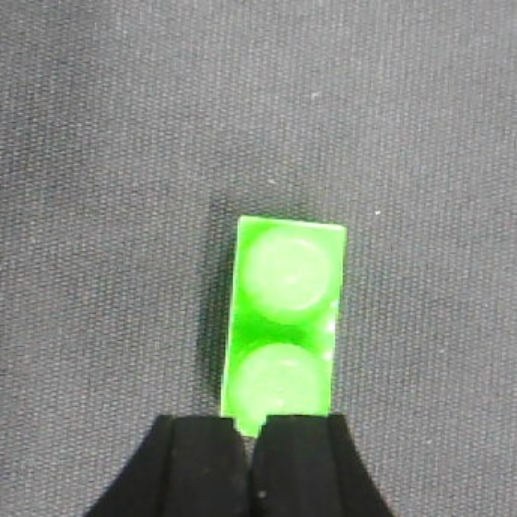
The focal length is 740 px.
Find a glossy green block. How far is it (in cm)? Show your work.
Position in the image: (289, 263)
Edges: (229, 324), (334, 333)
Apparent size = √((334 − 229)² + (333 − 324)²) = 105 px
Physical size ≈ 3.0 cm
Distance = focal length × physical size / apparent size = 740 × 3.0 / 105 = 21.1 cm
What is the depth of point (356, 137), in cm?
24.6
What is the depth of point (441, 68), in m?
0.245
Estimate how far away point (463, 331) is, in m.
0.246
